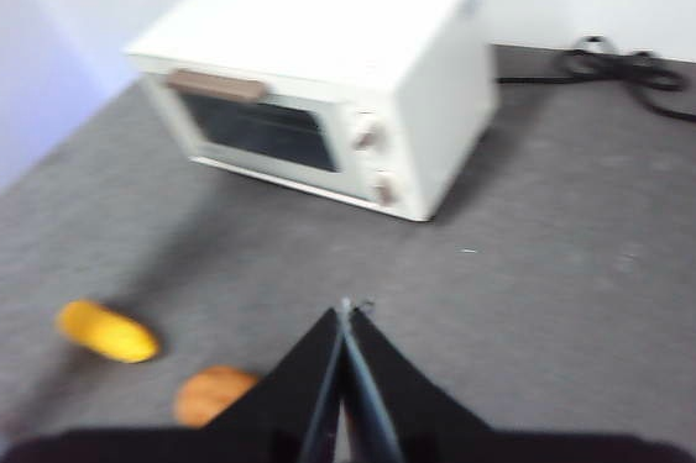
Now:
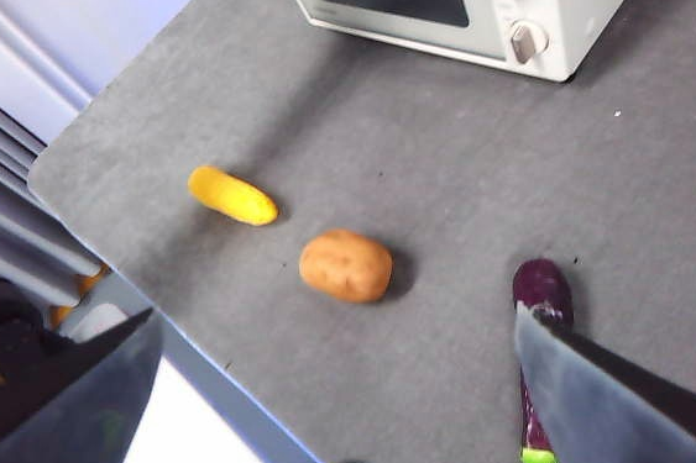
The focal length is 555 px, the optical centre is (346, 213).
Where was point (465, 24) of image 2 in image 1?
[335, 169]
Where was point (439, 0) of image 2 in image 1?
[312, 148]
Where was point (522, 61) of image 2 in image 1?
[386, 203]
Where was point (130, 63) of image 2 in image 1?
[4, 190]
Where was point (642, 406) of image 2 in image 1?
on the gripper
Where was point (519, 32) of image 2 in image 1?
[382, 181]
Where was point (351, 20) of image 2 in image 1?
[234, 159]
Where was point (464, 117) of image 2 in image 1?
[339, 251]
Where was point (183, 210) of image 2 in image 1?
[52, 348]
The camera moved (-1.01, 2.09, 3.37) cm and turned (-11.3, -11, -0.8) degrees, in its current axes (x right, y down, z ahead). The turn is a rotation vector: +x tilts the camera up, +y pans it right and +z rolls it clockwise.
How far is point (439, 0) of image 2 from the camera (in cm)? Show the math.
Same point in image 1: (312, 148)
Lens distortion: small
With the camera's turn undone = (312, 148) rotated by (11.3, 11, 0.8) degrees = (422, 32)
Shift in y = 32 − 0 = 32 px
Pixels from centre = 32 − 213 = -181 px
Depth = (focal length × move down − pixels from centre × move ahead) ÷ shift = (555 × 2.09 − (-181) × 3.37) ÷ 32 = (1159.95 − (-609.97)) ÷ 32 = 1769.92 ÷ 32 = 55.3 cm
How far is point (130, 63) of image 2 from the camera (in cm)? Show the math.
Same point in image 1: (4, 190)
Lens distortion: small
With the camera's turn undone = (4, 190) rotated by (11.3, 11, 0.8) degrees = (131, 81)
Shift in y = 81 − 63 = 18 px
Pixels from centre = 81 − 213 = -132 px
Depth = (focal length × move down − pixels from centre × move ahead) ÷ shift = (555 × 2.09 − (-132) × 3.37) ÷ 18 = (1159.95 − (-444.84)) ÷ 18 = 1604.79 ÷ 18 = 89.2 cm
